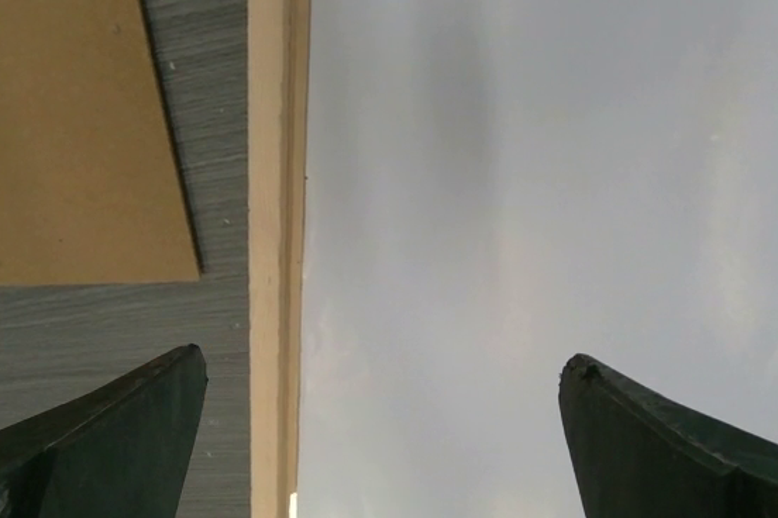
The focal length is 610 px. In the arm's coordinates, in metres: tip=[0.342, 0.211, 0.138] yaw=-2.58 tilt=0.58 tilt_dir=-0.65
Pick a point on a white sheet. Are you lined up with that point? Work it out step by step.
White sheet: at (654, 142)
Going straight down, the gripper lands at: (446, 240)
Error right in the picture: about 0.079 m
Error up in the picture: about 0.043 m
Picture right, in the arm's axes = (cos(yaw), sin(yaw)) = (cos(-2.58), sin(-2.58)) = (-0.846, -0.533)
Picture up, in the arm's axes = (-sin(yaw), cos(yaw)) = (0.533, -0.846)
Move = error right * picture right + error up * picture up = 0.079 * (-0.846, -0.533) + 0.043 * (0.533, -0.846) = (-0.044, -0.078) m
Goal = tip + move = (0.342, 0.211) + (-0.044, -0.078) = (0.298, 0.133) m
Length of the move = sqrt((-0.044)^2 + (-0.078)^2) = 0.090 m
Lined up (within 0.02 m)? 0.090 >= 0.02, so no
